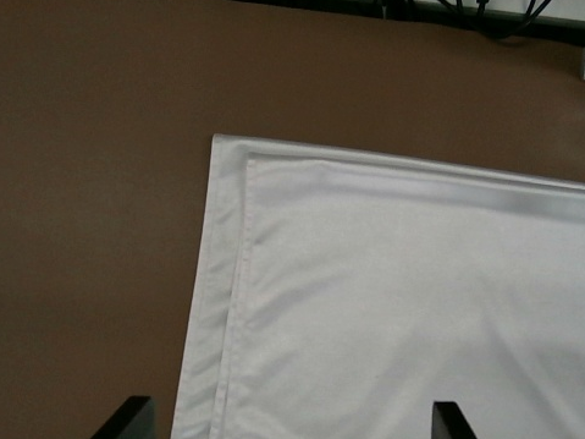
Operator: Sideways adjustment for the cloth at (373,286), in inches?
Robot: 2.5 inches to the right, roughly.
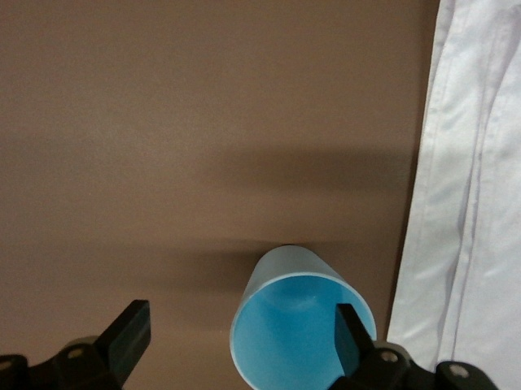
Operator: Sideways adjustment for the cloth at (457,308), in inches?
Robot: 6.5 inches to the right, roughly.
